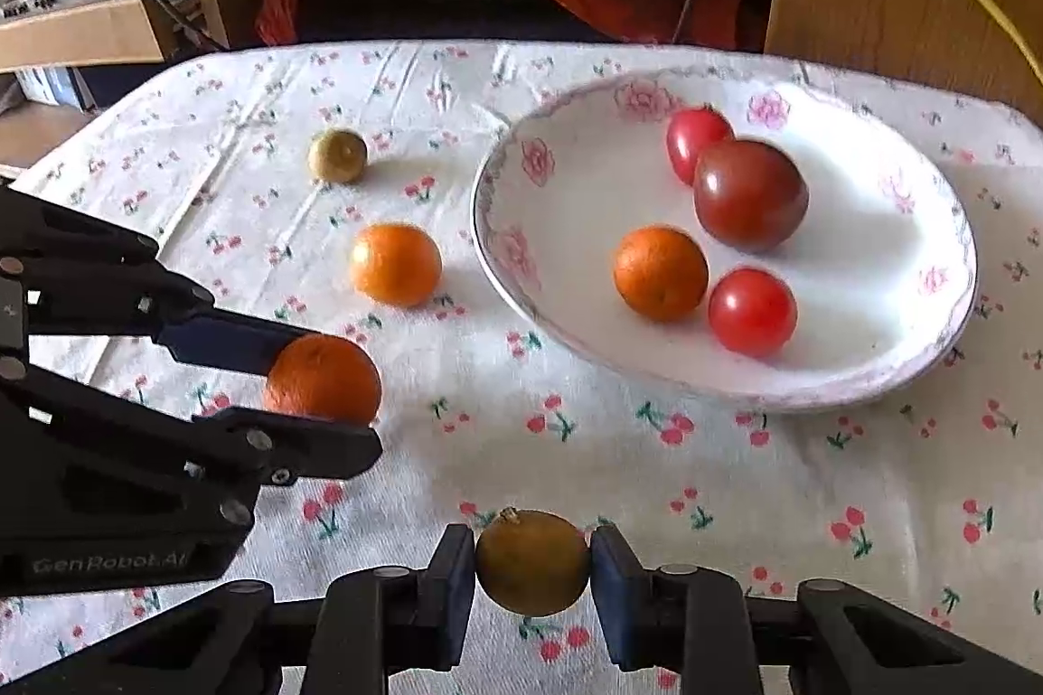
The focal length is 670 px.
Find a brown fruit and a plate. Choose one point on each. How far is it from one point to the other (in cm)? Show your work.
Brown fruit: pixel (531, 561), depth ≈ 12.6 cm
Plate: pixel (927, 322), depth ≈ 18.2 cm
Offset in the image plane ≈ 13.3 cm
Depth offset = 18.2 - 12.6 = 5.6 cm
Distance = √(offset in the image plane² + depth offset²) = √(13.3² + 5.6²) = 14.4 cm
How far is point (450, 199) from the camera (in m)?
0.265
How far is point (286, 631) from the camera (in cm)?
8.3
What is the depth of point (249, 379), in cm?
21.6
